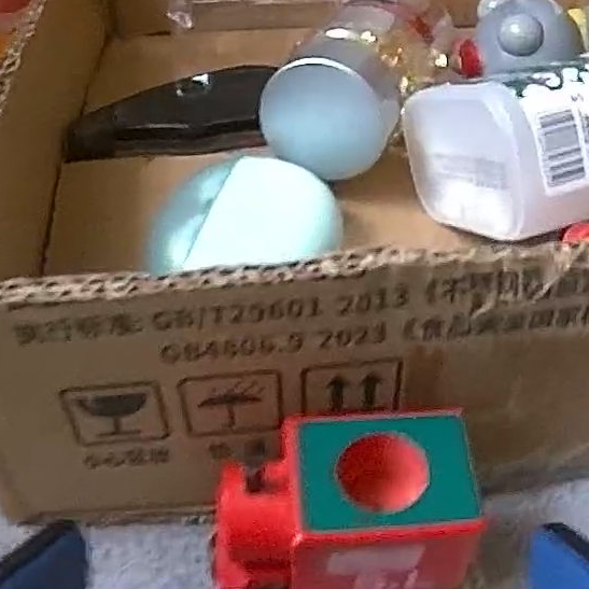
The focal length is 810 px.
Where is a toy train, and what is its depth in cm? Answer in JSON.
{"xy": [366, 512], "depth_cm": 13.9}
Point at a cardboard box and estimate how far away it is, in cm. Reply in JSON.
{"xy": [97, 390], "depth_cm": 14.9}
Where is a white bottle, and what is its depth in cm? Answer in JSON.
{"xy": [534, 152], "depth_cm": 18.5}
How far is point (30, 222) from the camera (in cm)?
21.4
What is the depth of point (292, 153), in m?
0.230
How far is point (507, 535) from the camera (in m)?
0.187
